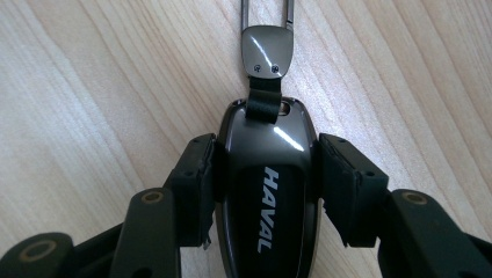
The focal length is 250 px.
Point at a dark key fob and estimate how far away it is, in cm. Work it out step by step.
Position in the image: (267, 196)
Opposite edges: (219, 189), (316, 186)
Span in pixels = √((316 − 219)² + (189 − 186)²) = 97 px
True span ≈ 3.3 cm
Depth = focal length × true span / span in pixels = 250 × 3.3 / 97 = 8.5 cm
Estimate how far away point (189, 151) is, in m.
0.082
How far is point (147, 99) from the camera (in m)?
0.109
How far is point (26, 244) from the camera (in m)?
0.052
